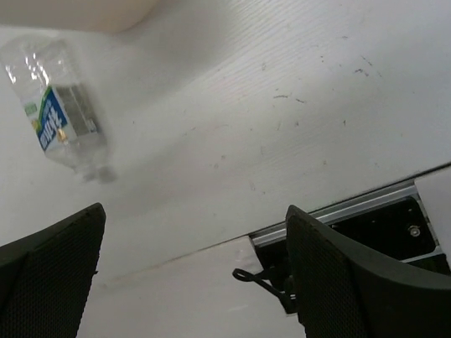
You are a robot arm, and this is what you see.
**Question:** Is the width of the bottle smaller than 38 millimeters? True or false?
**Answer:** False.

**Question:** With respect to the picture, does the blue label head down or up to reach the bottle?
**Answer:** Up.

